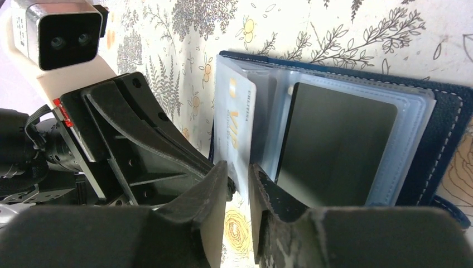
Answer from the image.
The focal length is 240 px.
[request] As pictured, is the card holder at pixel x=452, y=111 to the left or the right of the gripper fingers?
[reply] right
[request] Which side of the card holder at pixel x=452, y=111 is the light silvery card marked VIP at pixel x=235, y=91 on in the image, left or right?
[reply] left
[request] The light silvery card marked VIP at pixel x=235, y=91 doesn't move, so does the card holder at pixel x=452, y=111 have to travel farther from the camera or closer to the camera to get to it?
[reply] farther
